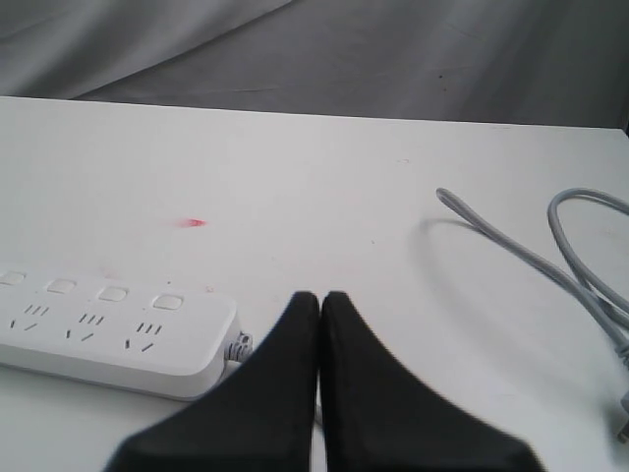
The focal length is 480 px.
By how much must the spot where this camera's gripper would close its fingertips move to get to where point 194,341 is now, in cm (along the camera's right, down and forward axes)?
(-7.7, 4.6, 18.8)

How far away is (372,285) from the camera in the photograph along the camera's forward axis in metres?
0.397

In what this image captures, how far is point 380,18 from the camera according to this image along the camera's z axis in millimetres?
1128

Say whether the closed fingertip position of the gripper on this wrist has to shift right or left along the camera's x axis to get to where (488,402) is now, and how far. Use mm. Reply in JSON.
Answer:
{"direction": "right", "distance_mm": 108}

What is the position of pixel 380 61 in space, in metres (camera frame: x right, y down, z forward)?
(0.163, -0.374, 1.181)

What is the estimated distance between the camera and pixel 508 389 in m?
0.314

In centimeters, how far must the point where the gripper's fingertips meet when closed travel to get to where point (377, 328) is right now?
24.7

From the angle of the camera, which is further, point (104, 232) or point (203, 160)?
point (203, 160)

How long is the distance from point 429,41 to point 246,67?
449mm

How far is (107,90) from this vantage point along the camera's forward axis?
1.290 meters

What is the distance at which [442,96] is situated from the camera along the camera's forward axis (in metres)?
1.208

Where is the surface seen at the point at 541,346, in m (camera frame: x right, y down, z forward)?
(0.160, 0.092, 0.343)

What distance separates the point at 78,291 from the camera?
1.144ft

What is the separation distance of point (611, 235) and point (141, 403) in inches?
16.61

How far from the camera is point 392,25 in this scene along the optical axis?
113.4cm

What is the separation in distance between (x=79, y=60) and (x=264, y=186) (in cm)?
97.2

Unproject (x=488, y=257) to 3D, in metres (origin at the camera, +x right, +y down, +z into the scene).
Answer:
(0.154, 0.036, 0.427)

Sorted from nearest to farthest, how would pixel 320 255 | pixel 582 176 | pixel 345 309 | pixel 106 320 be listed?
pixel 345 309, pixel 106 320, pixel 320 255, pixel 582 176

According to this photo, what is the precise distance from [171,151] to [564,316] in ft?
1.517

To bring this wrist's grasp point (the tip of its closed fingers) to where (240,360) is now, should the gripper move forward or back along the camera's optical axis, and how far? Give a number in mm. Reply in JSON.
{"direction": "forward", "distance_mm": 211}

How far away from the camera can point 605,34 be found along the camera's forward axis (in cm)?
108.2

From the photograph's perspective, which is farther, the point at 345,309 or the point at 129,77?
the point at 129,77

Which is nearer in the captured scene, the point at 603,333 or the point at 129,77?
the point at 603,333

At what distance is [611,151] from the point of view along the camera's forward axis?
0.596 m

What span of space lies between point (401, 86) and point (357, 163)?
2.308 ft

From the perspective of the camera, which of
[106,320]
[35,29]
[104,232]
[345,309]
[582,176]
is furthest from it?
[35,29]
